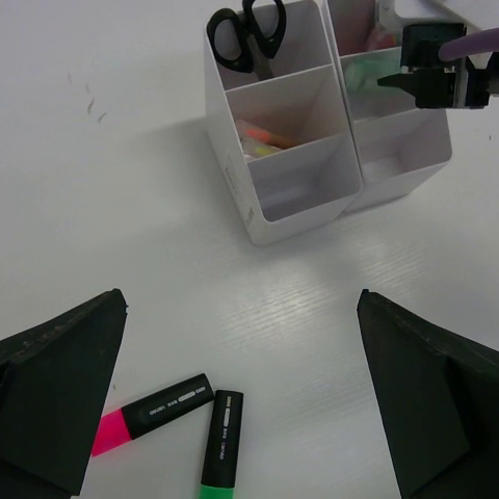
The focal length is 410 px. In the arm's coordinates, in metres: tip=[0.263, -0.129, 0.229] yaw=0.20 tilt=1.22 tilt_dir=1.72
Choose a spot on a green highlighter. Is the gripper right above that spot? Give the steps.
Green highlighter: at (219, 443)
Spot straight below the gripper: (216, 356)
Error right in the image ≈ 0.003 m
Error up in the image ≈ -0.069 m
Image right, in the arm's axes = (cos(yaw), sin(yaw)) = (cos(0.20), sin(0.20)) = (0.980, 0.199)
Image up, in the arm's axes = (-sin(yaw), cos(yaw)) = (-0.199, 0.980)
Move = error right * image right + error up * image up = 0.003 * (0.980, 0.199) + (-0.069) * (-0.199, 0.980) = (0.017, -0.067) m
Goal = tip + move = (0.263, -0.129) + (0.017, -0.067) = (0.280, -0.196) m
Length of the move = sqrt(0.017^2 + (-0.067)^2) = 0.069 m
Lined up (within 0.02 m)? 0.069 >= 0.02, so no
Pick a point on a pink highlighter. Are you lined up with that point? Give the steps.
Pink highlighter: at (153, 412)
Spot straight below the gripper: (216, 356)
Error right in the image ≈ -0.051 m
Error up in the image ≈ -0.045 m
Image right, in the arm's axes = (cos(yaw), sin(yaw)) = (cos(0.20), sin(0.20)) = (0.980, 0.199)
Image up, in the arm's axes = (-sin(yaw), cos(yaw)) = (-0.199, 0.980)
Move = error right * image right + error up * image up = -0.051 * (0.980, 0.199) + (-0.045) * (-0.199, 0.980) = (-0.041, -0.054) m
Goal = tip + move = (0.263, -0.129) + (-0.041, -0.054) = (0.222, -0.183) m
Length of the move = sqrt((-0.041)^2 + (-0.054)^2) = 0.068 m
Lined up (within 0.02 m)? 0.068 >= 0.02, so no
